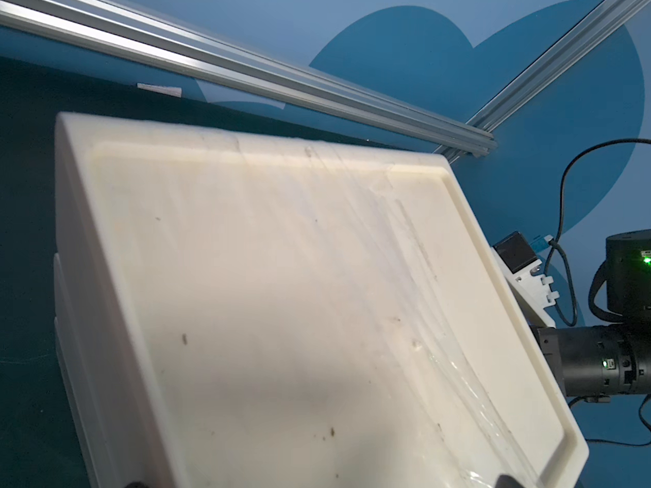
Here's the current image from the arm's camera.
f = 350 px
Question: Of the spot at (465, 25) and the spot at (527, 118), which has the smaller depth?
Answer: The spot at (465, 25).

Question: Distance of the spot at (140, 66) from the lens (millimeters)?
Answer: 373 millimeters.

Question: what depth is the spot at (436, 419) at
Report lengths in millimeters.
Answer: 124 millimeters.

Question: What distance separates the spot at (527, 118) from the spot at (140, 66) (millimeters)?
Answer: 617 millimeters.

Question: What's the camera's distance to the spot at (225, 372) (millimeters)?
Answer: 89 millimeters.

Question: Judging by depth only, is the spot at (365, 357) nearer to the viewer than the spot at (424, 107)?
Answer: Yes.

Question: What distance is there between the spot at (465, 25) and the spot at (424, 107) (millimeters)?
Answer: 130 millimeters.

